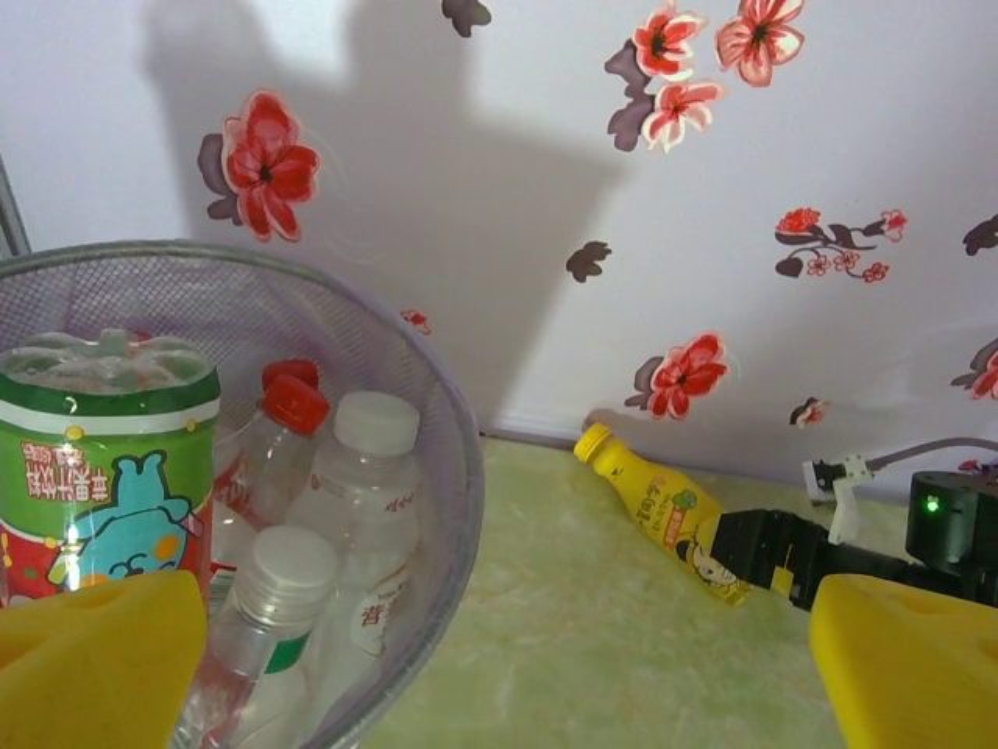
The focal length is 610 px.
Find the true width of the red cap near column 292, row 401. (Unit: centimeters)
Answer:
3.2 cm
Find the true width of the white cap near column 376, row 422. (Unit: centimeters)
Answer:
3.9 cm
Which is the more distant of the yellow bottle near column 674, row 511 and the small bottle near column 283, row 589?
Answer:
The yellow bottle
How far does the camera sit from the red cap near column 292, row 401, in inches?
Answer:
11.9 in
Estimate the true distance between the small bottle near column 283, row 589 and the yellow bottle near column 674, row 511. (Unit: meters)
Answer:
0.401 m
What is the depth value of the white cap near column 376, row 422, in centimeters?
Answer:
29.1 cm
